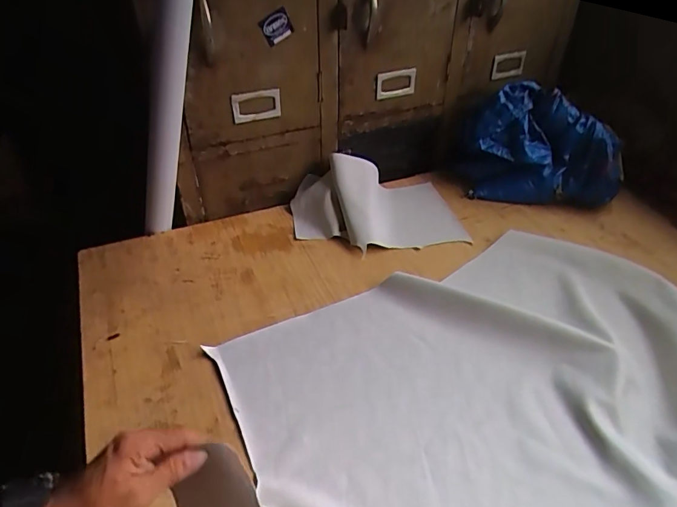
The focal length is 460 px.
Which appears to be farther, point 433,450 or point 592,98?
point 592,98

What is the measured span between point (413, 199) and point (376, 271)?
22.9 centimetres

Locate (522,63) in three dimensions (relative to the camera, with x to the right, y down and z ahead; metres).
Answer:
(0.440, -0.454, 1.096)

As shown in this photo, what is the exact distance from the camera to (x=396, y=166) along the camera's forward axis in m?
1.073

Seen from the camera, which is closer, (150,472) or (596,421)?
(150,472)

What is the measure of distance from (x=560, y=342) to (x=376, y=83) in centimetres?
62.2

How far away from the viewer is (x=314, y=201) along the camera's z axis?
3.129 feet

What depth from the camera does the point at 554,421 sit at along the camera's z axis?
2.008 feet

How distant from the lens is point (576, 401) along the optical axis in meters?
0.629

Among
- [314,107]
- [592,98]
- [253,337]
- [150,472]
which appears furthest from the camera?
[592,98]

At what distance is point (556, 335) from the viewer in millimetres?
686

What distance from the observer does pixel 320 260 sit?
2.831 feet

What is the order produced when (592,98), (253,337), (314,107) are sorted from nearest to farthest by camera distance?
(253,337) → (314,107) → (592,98)

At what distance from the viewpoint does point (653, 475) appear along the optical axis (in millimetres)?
560

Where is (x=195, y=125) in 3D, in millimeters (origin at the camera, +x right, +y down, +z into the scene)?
(-247, -222, 792)

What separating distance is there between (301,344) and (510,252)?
44.0cm

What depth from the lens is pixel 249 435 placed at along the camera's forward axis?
588mm

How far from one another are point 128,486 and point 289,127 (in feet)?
2.283

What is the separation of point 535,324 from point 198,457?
0.525 m

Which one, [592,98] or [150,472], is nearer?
[150,472]

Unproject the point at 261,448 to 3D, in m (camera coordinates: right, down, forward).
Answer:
(-0.096, 0.244, 0.574)

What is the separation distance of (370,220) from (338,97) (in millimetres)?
273

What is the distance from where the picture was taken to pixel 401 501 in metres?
0.528
